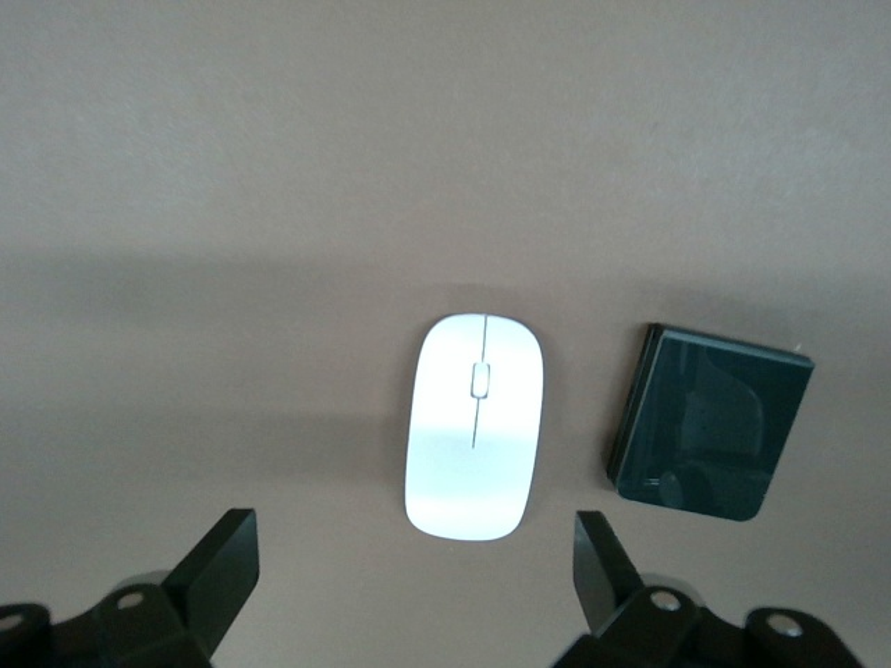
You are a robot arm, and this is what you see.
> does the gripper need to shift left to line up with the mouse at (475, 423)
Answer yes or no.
No.
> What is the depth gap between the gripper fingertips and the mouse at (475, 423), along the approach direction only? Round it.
7 cm.
